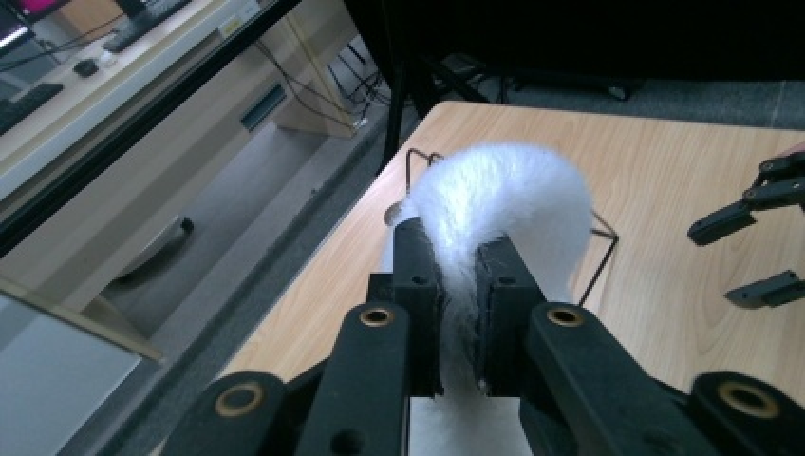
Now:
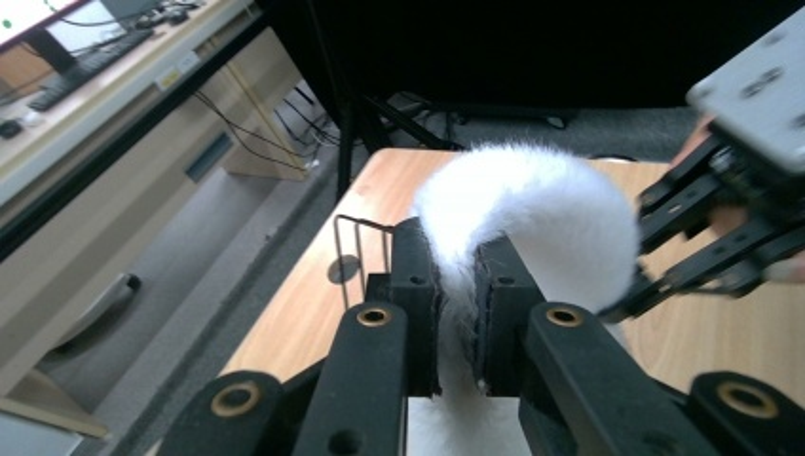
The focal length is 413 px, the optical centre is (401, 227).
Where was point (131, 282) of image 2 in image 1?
[185, 224]
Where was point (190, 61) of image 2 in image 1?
[252, 10]
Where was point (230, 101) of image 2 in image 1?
[287, 53]
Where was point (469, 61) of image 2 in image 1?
[532, 23]
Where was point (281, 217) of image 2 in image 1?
[328, 173]
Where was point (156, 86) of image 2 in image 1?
[219, 33]
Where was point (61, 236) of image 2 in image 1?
[128, 173]
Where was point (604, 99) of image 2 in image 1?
[675, 70]
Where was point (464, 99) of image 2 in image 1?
[521, 64]
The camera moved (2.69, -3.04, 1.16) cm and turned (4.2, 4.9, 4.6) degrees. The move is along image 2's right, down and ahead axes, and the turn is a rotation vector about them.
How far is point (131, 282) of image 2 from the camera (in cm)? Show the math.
In image 1: (185, 224)
Lens distortion: small
Corrected for the turn = (185, 224) rotated by (-4.2, -4.9, -4.6) degrees = (139, 275)
Shift in x = 139 − 131 = 8 px, too small to triangulate
Estimated depth ≈ 172.6 cm
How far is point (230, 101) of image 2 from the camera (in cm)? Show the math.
In image 1: (287, 53)
Lens distortion: small
Corrected for the turn = (287, 53) rotated by (-4.2, -4.9, -4.6) degrees = (239, 94)
Shift in x = 239 − 230 = 9 px, too small to triangulate
Estimated depth ≈ 150.2 cm
